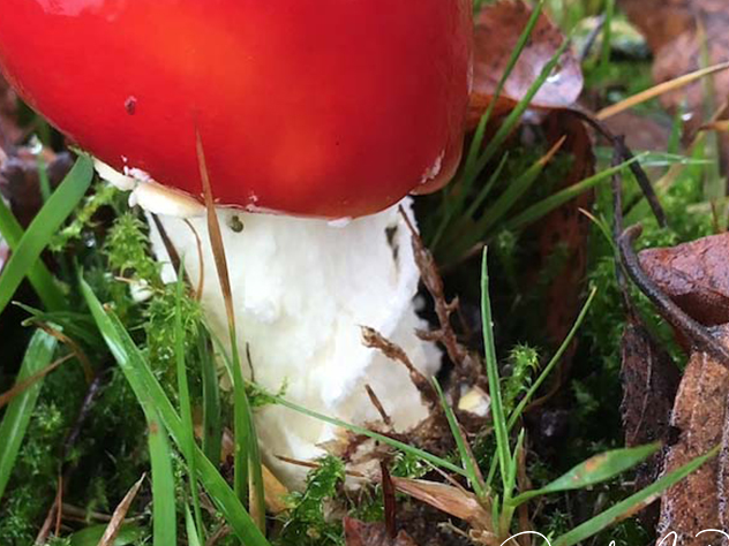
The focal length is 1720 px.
Prompt: the point at 475,391 vs the point at 671,47, which is further away
Response: Probably the point at 671,47.

Prompt: Where along the depth axis is the white mushroom stalk base near 306,315, counting from the camera?
Response: Approximately 20.0 centimeters.

Prompt: Give me the depth of the point at 91,468.
Response: Close to 20.9 centimeters.

Prompt: Check: the point at 163,143 nearer than 8 centimeters to camera?
Response: no

Prompt: How far is the white mushroom stalk base near 306,315 from the point at 91,468?
Response: I'd say 3.4 centimeters.

